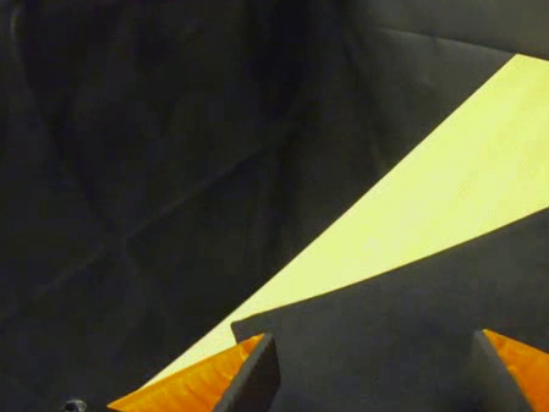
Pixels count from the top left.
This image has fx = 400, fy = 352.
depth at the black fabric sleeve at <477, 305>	0.193 meters.
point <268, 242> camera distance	0.740 meters.
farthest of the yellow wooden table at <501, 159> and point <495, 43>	Point <495, 43>.
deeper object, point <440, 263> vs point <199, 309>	Point <199, 309>.
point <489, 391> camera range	0.099 meters.
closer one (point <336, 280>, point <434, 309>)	Point <434, 309>.
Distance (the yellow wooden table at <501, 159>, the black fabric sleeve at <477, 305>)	0.167 meters.
